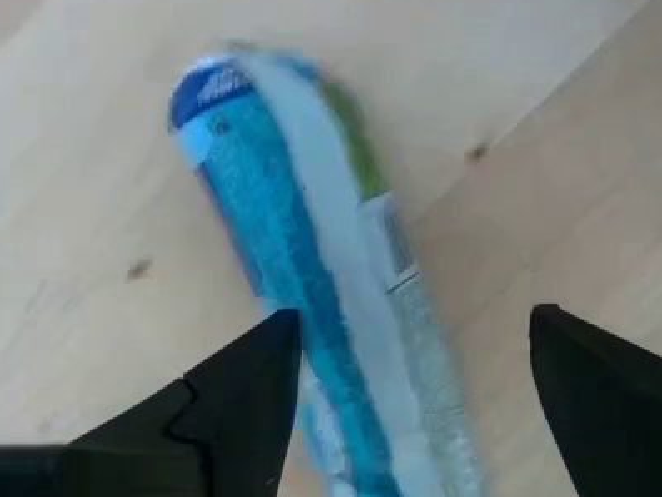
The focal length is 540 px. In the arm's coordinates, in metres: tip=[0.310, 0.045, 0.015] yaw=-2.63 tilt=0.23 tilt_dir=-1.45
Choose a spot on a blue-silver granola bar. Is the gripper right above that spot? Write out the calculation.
Blue-silver granola bar: at (307, 257)
Spot straight below the gripper: (410, 322)
Error right in the image ≈ -0.020 m
Error up in the image ≈ 0.013 m
Image right, in the arm's axes = (cos(yaw), sin(yaw)) = (cos(-2.63), sin(-2.63)) = (-0.872, -0.490)
Image up, in the arm's axes = (-sin(yaw), cos(yaw)) = (0.490, -0.872)
Move = error right × image right + error up × image up = -0.020 × (-0.872, -0.490) + 0.013 × (0.490, -0.872) = (0.024, -0.002) m
Target = tip + move = (0.310, 0.045) + (0.024, -0.002) = (0.334, 0.043) m
Distance to move = √(0.024² + (-0.002)²) = 0.024 m
Lined up (within 0.02 m)? 0.024 ≥ 0.02, so no
